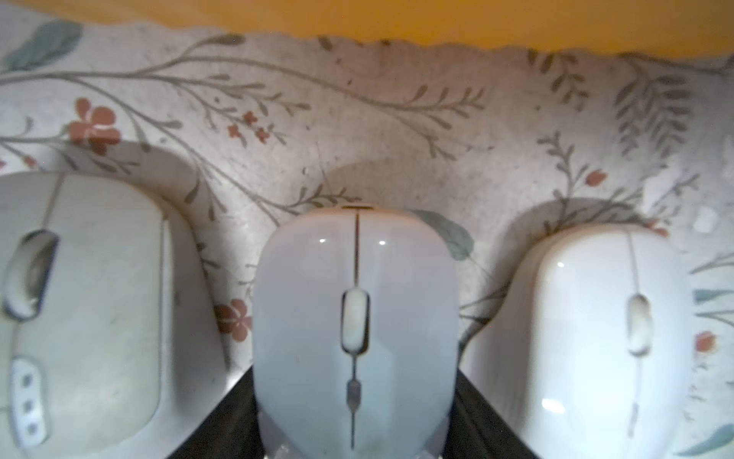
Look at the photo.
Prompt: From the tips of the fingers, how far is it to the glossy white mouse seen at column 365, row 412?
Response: 26 millimeters.

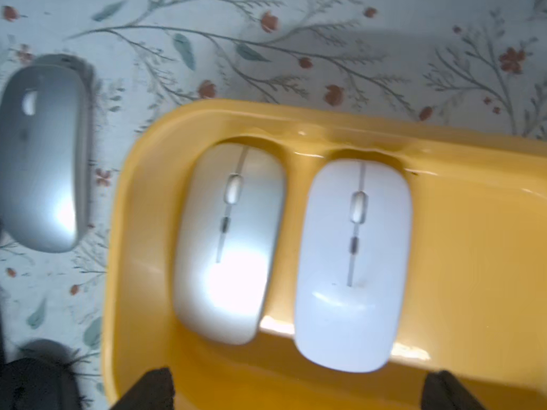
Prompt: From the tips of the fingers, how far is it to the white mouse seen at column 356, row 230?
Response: 100 millimeters.

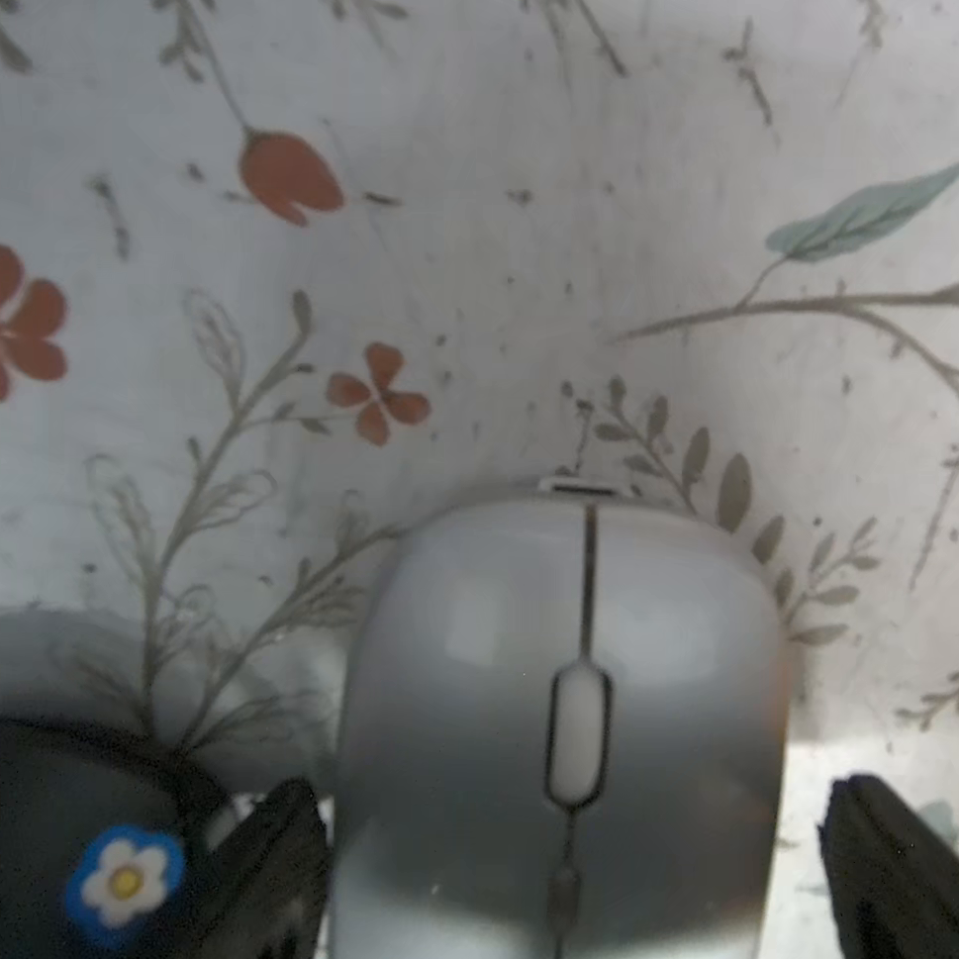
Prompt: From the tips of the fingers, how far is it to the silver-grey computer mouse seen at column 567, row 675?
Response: 33 millimeters.

